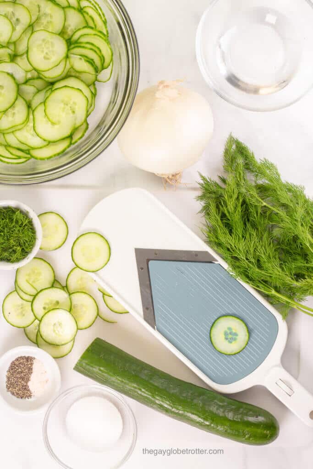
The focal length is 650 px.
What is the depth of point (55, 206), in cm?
71.5
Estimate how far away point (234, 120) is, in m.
0.720
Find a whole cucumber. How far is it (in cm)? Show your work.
Pixel: (177, 395)
Endpoints: (81, 356), (275, 438)
Span in the image = sqrt((275 - 81)^2 + (438 - 356)^2) = 211 px
Actual span: about 22.2 cm
Distance from the camera = focal length * actual span / span in the image = 650 * 22.2 / 211 = 68.4 cm
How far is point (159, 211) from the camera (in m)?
0.706
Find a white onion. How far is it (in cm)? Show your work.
Pixel: (167, 129)
Endpoints: (134, 164), (198, 94)
Span in the image = sqrt((198 - 134)^2 + (164 - 94)^2) = 95 px
Actual span: about 9.6 cm
Distance from the camera = focal length * actual span / span in the image = 650 * 9.6 / 95 = 65.7 cm
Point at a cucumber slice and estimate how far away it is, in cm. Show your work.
Pixel: (66, 106)
Endpoints: (44, 104), (87, 109)
Span in the image = sqrt((87 - 44)^2 + (109 - 104)^2) = 43 px
Actual span: about 3.7 cm
Distance from the camera = focal length * actual span / span in the image = 650 * 3.7 / 43 = 55.9 cm
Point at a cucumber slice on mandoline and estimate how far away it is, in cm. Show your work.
Pixel: (90, 252)
Endpoints: (86, 271), (96, 232)
Span in the image = sqrt((96 - 86)^2 + (271 - 232)^2) = 40 px
Actual span: about 4.3 cm
Distance from the camera = focal length * actual span / span in the image = 650 * 4.3 / 40 = 69.9 cm
